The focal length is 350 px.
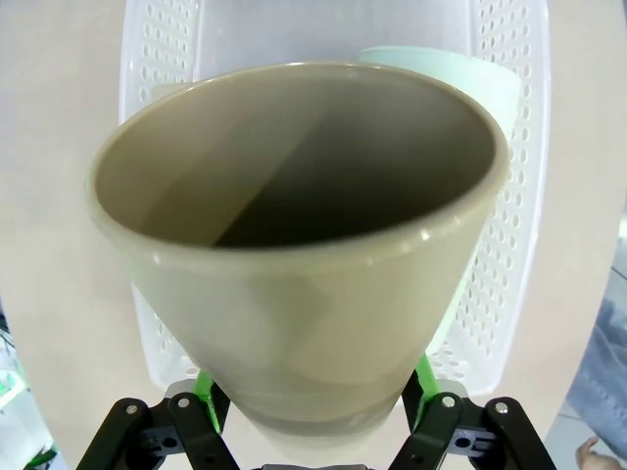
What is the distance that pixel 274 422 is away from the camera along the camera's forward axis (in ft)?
0.304

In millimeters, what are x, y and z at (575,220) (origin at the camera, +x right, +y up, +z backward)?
(213, 22, -234)

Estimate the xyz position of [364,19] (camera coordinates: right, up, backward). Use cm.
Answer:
(3.3, 15.0, -19.9)

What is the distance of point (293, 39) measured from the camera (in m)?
0.203

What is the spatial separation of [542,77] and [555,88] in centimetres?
10.8

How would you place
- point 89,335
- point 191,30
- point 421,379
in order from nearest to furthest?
point 421,379 → point 191,30 → point 89,335

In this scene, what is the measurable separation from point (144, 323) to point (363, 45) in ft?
0.707

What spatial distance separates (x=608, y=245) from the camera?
9.45 inches

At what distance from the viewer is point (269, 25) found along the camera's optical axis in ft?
0.657

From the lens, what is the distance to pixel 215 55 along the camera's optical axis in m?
0.205

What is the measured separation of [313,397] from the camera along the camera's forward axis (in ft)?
0.248

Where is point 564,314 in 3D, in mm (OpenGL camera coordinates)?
(223, -60, -259)

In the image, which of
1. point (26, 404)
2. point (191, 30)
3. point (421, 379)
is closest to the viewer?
point (421, 379)

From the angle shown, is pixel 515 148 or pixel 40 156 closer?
pixel 515 148

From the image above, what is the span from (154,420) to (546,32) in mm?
228

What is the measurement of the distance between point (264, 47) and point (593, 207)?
0.930ft

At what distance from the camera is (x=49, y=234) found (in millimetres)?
239

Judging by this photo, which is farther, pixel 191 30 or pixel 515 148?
pixel 191 30

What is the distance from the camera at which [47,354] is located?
0.895ft

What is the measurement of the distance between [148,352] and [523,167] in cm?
22.8

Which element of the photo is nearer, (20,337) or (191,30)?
(191,30)

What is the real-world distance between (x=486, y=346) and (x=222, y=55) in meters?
0.250

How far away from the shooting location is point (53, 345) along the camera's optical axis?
0.269 m
